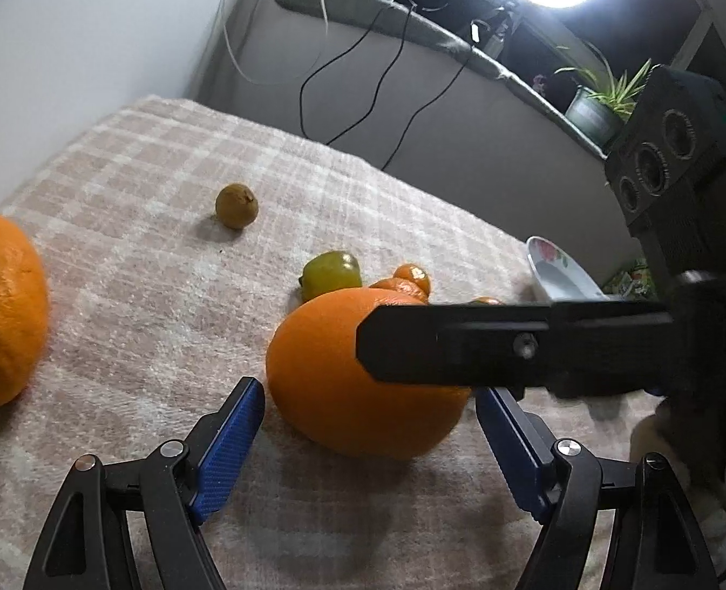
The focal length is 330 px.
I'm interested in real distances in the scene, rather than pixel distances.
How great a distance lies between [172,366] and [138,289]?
0.043m

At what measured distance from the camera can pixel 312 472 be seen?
0.116m

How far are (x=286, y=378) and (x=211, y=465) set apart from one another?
0.041 meters

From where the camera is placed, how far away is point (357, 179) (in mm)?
294

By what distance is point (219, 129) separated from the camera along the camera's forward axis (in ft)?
0.825

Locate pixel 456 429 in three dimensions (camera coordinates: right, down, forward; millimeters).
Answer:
(49, 71, 159)

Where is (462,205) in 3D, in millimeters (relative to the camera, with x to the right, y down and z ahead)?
(216, -195, 681)

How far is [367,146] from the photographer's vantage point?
0.574 m

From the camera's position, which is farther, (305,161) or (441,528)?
(305,161)

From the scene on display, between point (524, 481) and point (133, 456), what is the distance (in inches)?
4.93

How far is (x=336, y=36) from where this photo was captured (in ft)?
1.372

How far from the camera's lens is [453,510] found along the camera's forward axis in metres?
0.125

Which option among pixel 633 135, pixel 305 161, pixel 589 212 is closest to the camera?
pixel 633 135

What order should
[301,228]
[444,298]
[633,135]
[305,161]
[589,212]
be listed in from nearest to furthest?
1. [633,135]
2. [301,228]
3. [444,298]
4. [305,161]
5. [589,212]

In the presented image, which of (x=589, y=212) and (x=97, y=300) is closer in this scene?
(x=97, y=300)

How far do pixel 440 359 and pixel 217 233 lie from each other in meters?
0.154

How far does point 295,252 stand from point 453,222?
198mm

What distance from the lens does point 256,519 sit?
9.4cm

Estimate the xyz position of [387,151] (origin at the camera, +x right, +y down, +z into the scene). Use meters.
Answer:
(0.046, -0.271, 0.588)

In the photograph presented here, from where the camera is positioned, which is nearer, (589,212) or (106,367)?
(106,367)

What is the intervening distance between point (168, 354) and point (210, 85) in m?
0.563

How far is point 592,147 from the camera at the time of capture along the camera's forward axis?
21.89 inches

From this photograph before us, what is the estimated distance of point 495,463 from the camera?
0.503 feet
